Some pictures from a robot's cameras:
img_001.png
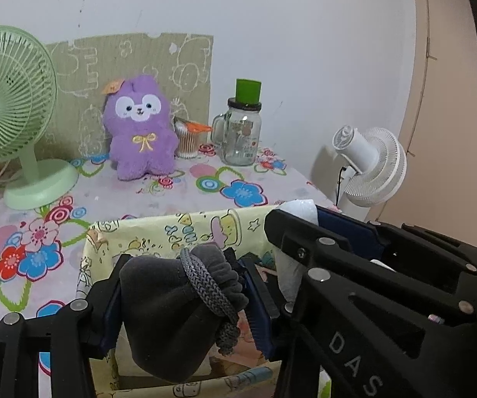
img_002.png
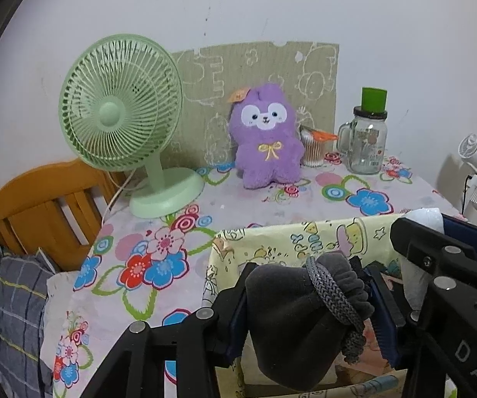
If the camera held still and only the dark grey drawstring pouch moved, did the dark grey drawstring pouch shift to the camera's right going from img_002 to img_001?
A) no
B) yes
A
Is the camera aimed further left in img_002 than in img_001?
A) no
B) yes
B
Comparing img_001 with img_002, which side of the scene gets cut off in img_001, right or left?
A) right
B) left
B
